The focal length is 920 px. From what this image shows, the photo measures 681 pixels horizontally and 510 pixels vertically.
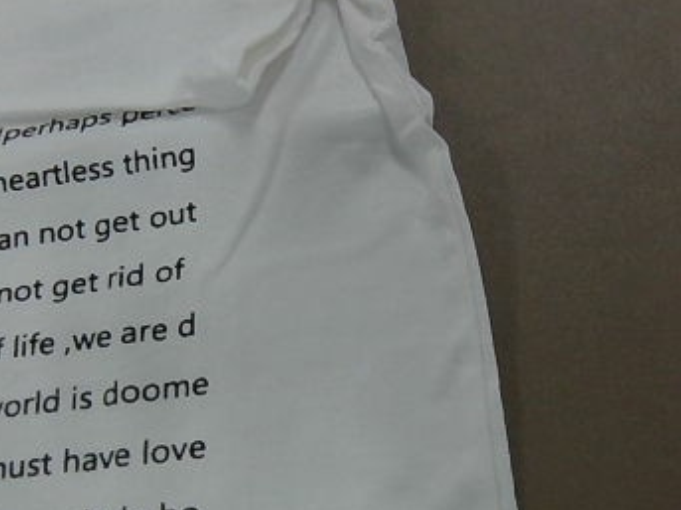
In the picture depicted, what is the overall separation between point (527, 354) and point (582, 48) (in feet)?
0.40

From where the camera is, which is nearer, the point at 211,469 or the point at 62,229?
the point at 211,469

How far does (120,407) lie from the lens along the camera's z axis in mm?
325

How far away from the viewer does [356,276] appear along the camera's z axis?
1.071ft

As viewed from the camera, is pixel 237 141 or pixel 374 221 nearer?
pixel 374 221

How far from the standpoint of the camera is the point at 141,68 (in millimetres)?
377

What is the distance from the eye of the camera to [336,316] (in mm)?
322

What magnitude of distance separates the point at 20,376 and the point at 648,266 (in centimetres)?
22.7

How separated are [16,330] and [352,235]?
0.428 ft

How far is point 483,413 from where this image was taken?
29.7 centimetres

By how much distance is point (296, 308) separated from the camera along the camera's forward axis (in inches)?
12.84

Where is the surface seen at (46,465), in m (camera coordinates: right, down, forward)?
(-0.104, 0.074, 0.323)

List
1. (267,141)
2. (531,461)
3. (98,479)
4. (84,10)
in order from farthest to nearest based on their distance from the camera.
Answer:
(84,10)
(267,141)
(98,479)
(531,461)

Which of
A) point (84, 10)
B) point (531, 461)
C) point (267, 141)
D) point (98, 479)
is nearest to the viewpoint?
point (531, 461)

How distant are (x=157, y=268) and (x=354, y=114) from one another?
93mm

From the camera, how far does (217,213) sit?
347mm

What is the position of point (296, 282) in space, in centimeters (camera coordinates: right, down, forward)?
(-1.6, 1.0, 33.0)

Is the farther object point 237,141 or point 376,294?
point 237,141

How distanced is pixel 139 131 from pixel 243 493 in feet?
0.49

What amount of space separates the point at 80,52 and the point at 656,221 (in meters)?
0.24

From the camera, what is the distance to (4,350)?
1.126 feet

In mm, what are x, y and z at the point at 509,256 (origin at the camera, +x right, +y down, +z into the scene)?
(59, 1, 319)

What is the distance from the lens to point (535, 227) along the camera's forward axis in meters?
0.32
